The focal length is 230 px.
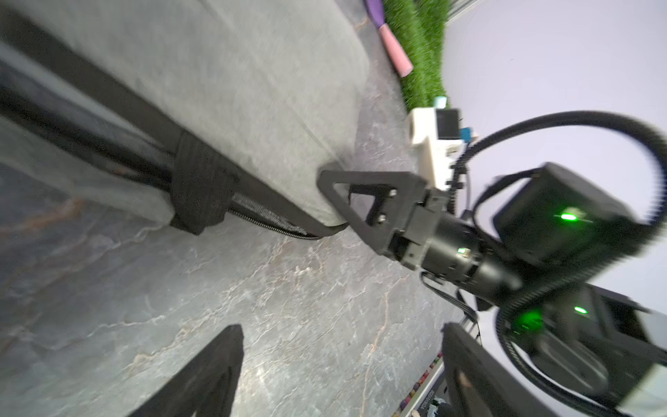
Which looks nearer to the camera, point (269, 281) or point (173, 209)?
point (173, 209)

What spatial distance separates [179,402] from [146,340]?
12.0cm

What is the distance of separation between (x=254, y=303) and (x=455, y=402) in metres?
0.162

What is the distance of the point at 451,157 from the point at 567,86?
485 mm

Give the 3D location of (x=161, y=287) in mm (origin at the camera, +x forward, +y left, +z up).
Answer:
(156, 117, -51)

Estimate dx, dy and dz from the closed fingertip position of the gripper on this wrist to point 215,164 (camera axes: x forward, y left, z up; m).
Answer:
(0.047, 0.074, 0.074)

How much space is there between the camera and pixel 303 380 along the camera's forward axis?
22.0 cm

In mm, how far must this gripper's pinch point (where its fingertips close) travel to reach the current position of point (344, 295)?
189

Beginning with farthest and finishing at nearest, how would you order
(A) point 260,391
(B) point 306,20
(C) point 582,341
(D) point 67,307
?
(B) point 306,20 > (A) point 260,391 > (C) point 582,341 > (D) point 67,307

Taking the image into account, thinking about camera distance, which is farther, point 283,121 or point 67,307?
point 283,121

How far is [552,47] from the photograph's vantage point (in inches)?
19.17

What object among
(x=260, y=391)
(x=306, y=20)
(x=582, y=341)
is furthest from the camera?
(x=306, y=20)

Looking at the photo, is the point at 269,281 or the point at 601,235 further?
the point at 269,281

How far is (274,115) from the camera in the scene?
7.03 inches

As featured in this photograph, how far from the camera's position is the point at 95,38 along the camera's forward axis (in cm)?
11.1

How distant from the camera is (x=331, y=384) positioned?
243 millimetres

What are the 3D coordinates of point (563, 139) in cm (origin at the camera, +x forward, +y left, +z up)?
(48.2, -47.0, 12.7)

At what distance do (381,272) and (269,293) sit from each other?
18.1cm

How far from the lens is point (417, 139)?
216 millimetres

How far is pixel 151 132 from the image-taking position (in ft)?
0.425

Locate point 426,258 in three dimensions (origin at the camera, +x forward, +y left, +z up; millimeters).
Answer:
(197, -75, -41)

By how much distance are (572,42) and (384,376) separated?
0.681 m

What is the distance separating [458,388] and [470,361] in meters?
0.016

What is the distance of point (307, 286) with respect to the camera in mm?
242

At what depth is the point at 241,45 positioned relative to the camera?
0.164m

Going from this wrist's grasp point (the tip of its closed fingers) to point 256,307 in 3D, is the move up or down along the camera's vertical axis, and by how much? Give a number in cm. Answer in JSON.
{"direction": "down", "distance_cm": 3.0}

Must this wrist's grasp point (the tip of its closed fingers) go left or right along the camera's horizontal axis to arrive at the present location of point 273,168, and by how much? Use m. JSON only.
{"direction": "left", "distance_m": 0.046}
